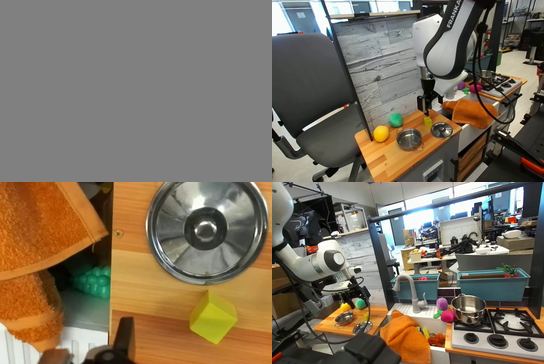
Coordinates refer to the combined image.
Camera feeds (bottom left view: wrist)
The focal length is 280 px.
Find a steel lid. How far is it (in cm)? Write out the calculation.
Pixel: (231, 201)
Edge pixels: (145, 224), (268, 224)
Apparent size = 268 - 145 = 123 px
Physical size ≈ 10.0 cm
Depth = focal length * physical size / apparent size = 280 * 10.0 / 123 = 22.8 cm
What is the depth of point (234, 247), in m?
0.236
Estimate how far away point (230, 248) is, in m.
0.237
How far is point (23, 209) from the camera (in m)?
0.242
